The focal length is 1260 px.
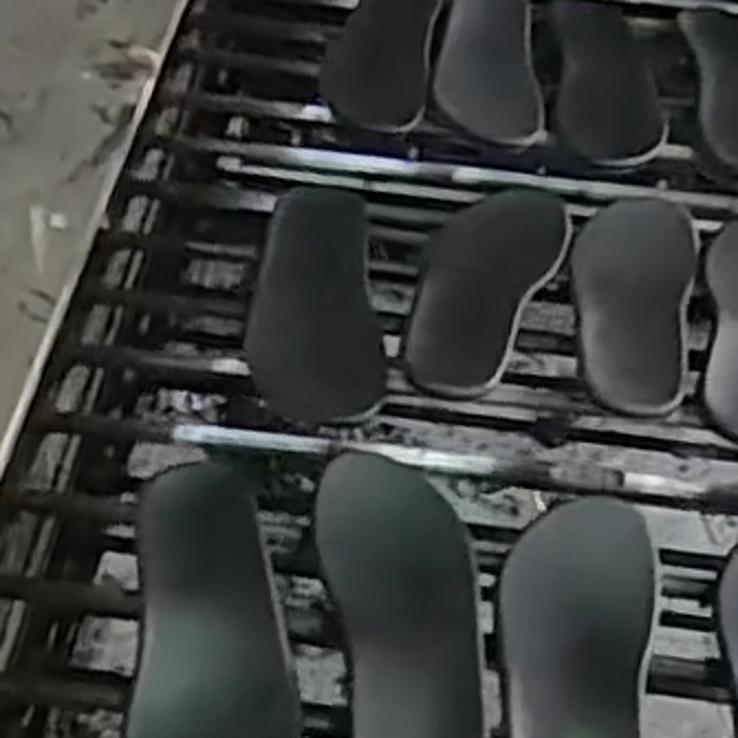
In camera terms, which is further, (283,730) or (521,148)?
(521,148)

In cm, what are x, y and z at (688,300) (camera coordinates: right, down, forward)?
(23.1, -4.9, 92.6)

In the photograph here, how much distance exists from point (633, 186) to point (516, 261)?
0.168m

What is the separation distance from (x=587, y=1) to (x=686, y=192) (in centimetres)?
25.5

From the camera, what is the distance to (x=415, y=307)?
89.6 cm

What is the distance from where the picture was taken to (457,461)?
82.7 centimetres

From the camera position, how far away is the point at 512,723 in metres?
0.666

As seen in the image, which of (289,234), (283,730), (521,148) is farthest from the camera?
(521,148)

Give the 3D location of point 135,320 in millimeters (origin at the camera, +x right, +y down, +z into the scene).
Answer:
(-232, -48, 1246)

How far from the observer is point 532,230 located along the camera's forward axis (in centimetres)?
98.5

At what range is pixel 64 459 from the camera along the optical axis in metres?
1.100

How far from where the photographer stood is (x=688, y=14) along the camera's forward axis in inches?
47.76

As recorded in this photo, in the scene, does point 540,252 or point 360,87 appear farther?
point 360,87

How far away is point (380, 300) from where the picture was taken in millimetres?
897

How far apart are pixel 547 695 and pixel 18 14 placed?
0.770 metres

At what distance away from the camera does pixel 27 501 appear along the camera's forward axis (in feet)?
2.568

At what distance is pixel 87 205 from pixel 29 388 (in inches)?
7.27

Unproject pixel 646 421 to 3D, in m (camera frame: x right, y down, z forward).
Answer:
(0.183, 0.035, 0.838)

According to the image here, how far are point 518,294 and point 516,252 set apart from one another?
0.053m

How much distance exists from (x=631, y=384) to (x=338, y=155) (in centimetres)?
34.2

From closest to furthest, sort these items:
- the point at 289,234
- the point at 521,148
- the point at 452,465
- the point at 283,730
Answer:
the point at 283,730 → the point at 452,465 → the point at 289,234 → the point at 521,148

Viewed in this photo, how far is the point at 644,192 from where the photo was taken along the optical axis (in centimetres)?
105.1

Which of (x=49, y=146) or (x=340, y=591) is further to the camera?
(x=49, y=146)
